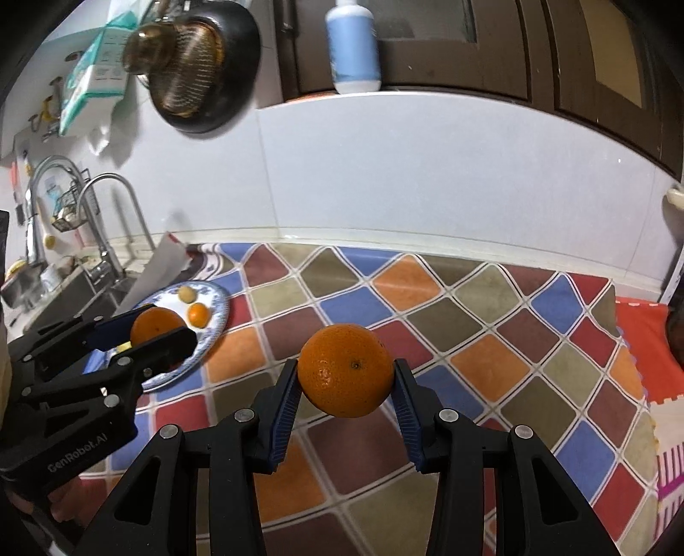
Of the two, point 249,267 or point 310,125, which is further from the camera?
point 249,267

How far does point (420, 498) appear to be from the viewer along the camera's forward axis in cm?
14.8

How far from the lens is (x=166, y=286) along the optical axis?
40.2 cm

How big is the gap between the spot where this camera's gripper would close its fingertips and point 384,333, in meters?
0.16

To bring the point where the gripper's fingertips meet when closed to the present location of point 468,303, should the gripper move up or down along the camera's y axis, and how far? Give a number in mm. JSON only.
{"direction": "up", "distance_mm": 25}

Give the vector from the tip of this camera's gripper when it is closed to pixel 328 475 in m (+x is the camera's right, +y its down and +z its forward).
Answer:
(-0.015, 0.105, 0.042)

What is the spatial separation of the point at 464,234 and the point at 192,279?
0.45m

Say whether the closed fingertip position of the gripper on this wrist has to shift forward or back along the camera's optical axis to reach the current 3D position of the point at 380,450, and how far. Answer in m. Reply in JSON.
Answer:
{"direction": "forward", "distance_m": 0.056}

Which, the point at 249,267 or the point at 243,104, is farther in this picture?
the point at 249,267

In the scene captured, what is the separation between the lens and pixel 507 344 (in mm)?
254

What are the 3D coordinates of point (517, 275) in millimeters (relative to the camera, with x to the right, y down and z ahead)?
(221, -25, 288)

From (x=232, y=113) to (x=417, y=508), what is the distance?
487 millimetres

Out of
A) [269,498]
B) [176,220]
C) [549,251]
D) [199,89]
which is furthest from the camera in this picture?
[176,220]

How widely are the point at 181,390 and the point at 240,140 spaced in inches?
13.49

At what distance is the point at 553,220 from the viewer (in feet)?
0.86

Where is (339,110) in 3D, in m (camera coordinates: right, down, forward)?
(-0.007, -0.224, 0.264)

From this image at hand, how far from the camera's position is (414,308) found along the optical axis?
1.039 ft

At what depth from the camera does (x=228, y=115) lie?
0.28 meters

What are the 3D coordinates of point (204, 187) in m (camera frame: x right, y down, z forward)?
(-0.245, -0.185, 0.385)

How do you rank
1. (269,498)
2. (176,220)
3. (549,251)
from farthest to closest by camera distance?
1. (176,220)
2. (549,251)
3. (269,498)

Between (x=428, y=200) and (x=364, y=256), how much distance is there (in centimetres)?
11.3

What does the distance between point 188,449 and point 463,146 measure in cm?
34.7

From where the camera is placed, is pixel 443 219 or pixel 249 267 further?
pixel 249 267

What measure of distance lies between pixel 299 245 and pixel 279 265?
0.05 m

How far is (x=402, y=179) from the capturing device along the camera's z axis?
0.992ft

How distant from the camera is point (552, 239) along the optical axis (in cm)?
27.6

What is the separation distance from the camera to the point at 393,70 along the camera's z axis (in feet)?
0.86
